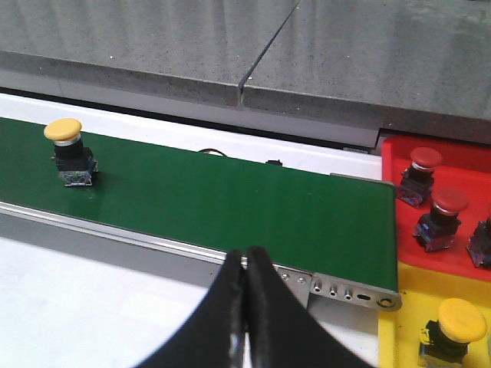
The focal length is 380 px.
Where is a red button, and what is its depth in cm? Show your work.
Location: (450, 199)
Endpoints: (433, 199), (468, 199)
Apparent size = 468 - 433 = 35 px
Real size ≈ 3.7 cm
Depth = focal length · real size / apparent size = 380 · 3.7 / 35 = 40.2 cm
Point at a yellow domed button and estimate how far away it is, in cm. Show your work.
Location: (462, 322)
Endpoints: (462, 300), (462, 342)
Apparent size = 342 - 300 = 42 px
Real size ≈ 3.5 cm
Depth = focal length · real size / apparent size = 380 · 3.5 / 42 = 31.7 cm
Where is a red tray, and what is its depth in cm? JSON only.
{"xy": [464, 170], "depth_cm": 57.6}
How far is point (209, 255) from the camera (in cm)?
38.1
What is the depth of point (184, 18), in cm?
83.3
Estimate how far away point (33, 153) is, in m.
0.500
